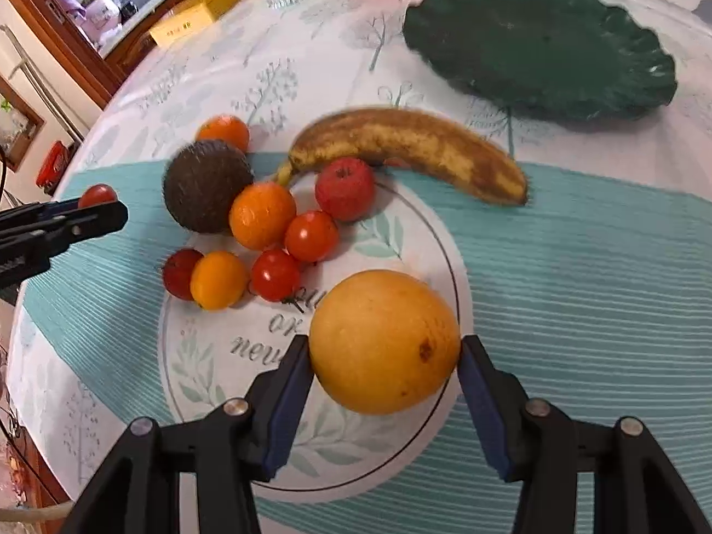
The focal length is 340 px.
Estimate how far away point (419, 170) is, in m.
0.180
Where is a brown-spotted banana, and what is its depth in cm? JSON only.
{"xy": [412, 147], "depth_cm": 17.1}
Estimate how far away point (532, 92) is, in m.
0.196
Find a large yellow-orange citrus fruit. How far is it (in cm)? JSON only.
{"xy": [384, 341], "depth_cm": 9.8}
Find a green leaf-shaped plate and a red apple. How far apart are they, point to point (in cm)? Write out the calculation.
Green leaf-shaped plate: pixel (540, 47), depth ≈ 21.9 cm
Red apple: pixel (344, 188), depth ≈ 17.1 cm
Offset across the image ≈ 20.4 cm
Depth offset = 21.9 - 17.1 = 4.8 cm
Distance = sqrt(offset across the image^2 + depth offset^2) = sqrt(20.4^2 + 4.8^2) = 21.0 cm
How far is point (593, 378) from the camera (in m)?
0.132
